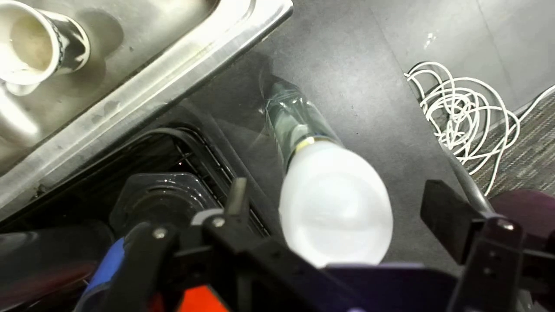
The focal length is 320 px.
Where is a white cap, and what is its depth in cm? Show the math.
Position in the image: (336, 215)
Opposite edges: (280, 206), (389, 200)
Size in the image = √((389 − 280)² + (206 − 200)²) = 109 px
Physical size ≈ 4.9 cm
Distance from the camera = focal length × physical size / size in the image = 320 × 4.9 / 109 = 14.4 cm
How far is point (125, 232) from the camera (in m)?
0.285
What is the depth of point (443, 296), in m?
0.083
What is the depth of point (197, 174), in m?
0.306
